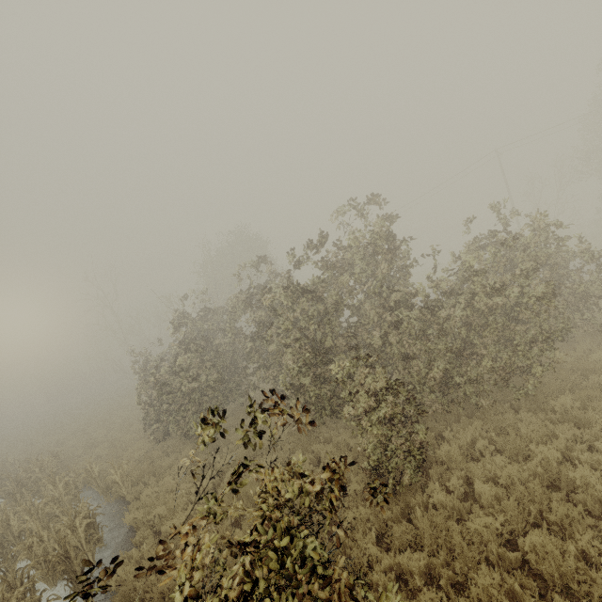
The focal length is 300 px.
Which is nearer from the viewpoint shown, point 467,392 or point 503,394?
point 467,392

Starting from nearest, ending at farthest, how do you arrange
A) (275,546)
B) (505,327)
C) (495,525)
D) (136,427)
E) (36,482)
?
(275,546) → (495,525) → (505,327) → (36,482) → (136,427)

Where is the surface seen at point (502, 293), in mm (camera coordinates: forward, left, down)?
(7906, -5300, -185)

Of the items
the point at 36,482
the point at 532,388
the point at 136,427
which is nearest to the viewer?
the point at 532,388

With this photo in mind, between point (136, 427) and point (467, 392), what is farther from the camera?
point (136, 427)

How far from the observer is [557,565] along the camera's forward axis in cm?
444

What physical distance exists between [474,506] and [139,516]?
913cm

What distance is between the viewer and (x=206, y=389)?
40.9 feet

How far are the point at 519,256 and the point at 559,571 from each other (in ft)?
21.3

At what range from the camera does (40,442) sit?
25172mm

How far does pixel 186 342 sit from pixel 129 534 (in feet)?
24.4

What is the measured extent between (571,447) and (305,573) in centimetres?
757

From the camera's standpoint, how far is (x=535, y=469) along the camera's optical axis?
6.12 meters

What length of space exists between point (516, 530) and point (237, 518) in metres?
6.56

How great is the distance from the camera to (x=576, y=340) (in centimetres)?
1068

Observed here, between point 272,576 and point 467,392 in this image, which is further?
point 467,392

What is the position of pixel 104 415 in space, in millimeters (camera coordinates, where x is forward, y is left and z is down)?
(26219, 17083, 9955)

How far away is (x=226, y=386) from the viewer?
1504 centimetres

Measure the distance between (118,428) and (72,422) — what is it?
13.5 m

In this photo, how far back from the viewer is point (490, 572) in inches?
179

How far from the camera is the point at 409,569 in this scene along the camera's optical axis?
5.16 metres

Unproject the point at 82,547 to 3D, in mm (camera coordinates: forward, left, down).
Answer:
(8336, 6057, 6838)
